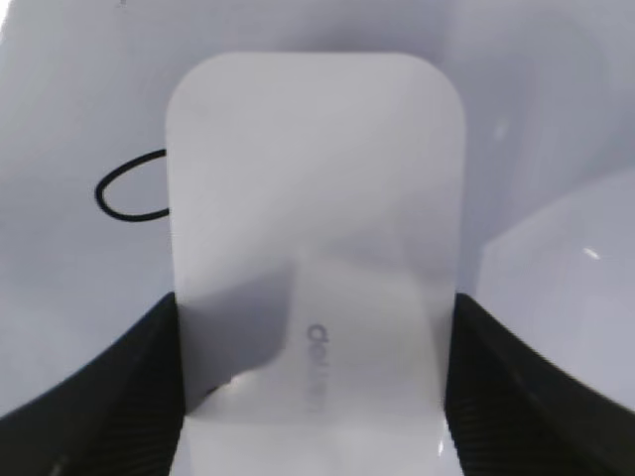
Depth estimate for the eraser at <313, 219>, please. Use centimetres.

Around 10.0 cm.

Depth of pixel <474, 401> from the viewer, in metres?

Looks like 0.094 m.

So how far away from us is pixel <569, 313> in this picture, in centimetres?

It's roughly 15.6 cm from the lens.

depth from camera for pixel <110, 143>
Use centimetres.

Looks like 14.1 cm.

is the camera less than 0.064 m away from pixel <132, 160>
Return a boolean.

False

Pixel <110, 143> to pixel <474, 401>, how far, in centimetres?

It's about 11.7 cm.

